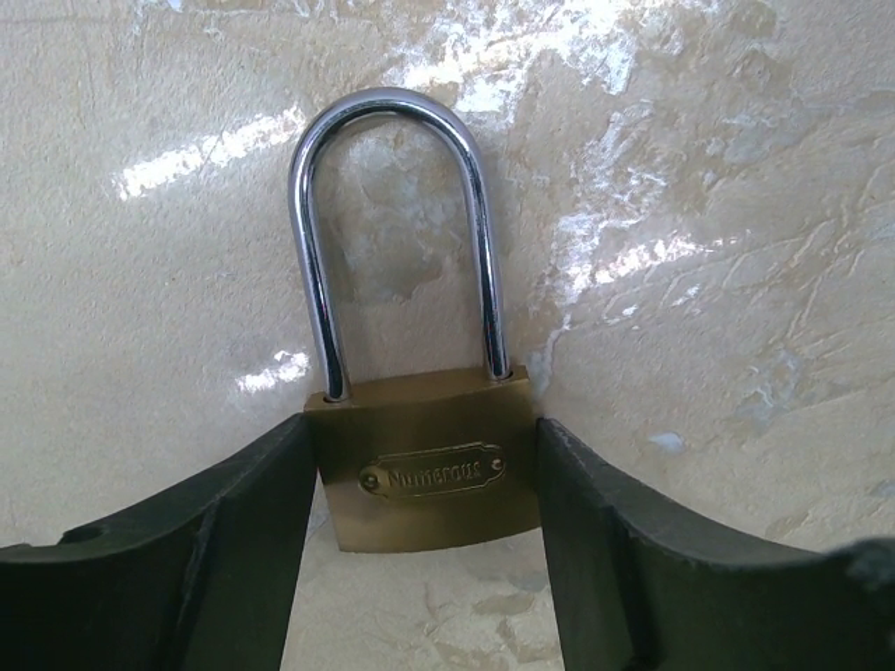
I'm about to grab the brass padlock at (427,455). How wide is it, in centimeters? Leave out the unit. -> 4.7
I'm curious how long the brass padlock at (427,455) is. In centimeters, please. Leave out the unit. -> 11.4
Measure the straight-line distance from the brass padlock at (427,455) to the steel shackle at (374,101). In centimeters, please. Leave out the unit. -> 8.4
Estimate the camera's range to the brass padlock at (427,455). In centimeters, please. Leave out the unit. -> 13.6
